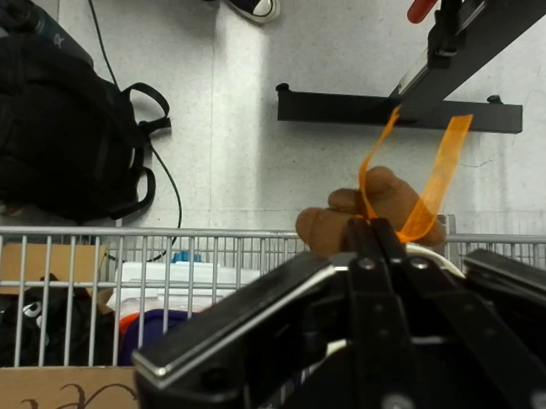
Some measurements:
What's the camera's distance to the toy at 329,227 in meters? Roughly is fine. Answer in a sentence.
I'd say 0.17 metres.
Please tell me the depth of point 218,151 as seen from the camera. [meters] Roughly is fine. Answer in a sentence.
Point 218,151 sits about 1.10 metres away.
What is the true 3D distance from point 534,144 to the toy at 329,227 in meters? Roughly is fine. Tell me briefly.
Estimated: 1.14 metres.
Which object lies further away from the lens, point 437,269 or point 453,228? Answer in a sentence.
Point 453,228 is more distant.
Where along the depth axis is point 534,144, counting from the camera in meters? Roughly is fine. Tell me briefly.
1.08 metres, roughly.
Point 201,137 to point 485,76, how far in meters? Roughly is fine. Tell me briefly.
Best guess: 0.78 metres.
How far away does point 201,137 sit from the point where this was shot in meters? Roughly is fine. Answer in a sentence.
It's about 1.10 metres away.
